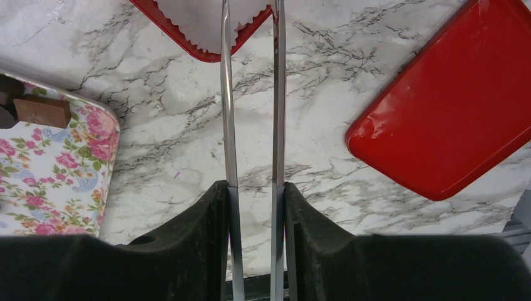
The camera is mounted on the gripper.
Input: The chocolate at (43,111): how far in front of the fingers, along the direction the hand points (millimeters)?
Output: Projected onto the approach axis, the distance from the fingertips to the chocolate at (43,111) comes to 91 millimeters.
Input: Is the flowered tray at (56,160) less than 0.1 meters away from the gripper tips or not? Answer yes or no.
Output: no
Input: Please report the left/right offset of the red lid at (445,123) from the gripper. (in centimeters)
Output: For the fingers to line up with the red lid at (445,123), the hand should shift 19.7 centimeters right.
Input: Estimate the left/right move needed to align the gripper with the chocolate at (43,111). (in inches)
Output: The left/right gap between the gripper fingers and the chocolate at (43,111) measures 7.2 inches left.
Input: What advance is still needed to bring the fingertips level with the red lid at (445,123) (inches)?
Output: Counting only the direction the gripper points, the red lid at (445,123) is ahead of the jaw tips by 5.0 inches.
